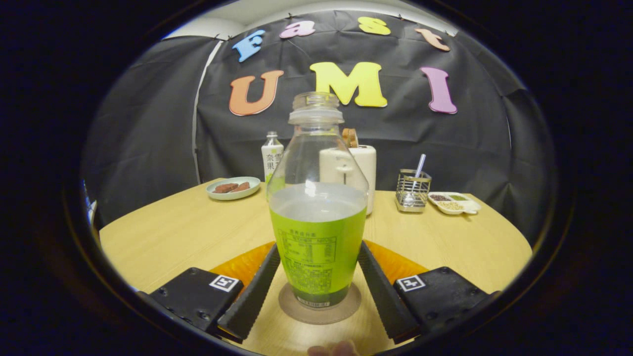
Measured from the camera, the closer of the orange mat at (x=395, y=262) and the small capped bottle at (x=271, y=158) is the orange mat.
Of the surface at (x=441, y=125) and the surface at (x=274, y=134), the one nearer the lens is the surface at (x=274, y=134).
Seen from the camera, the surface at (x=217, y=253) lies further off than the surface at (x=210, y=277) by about 0.134m.
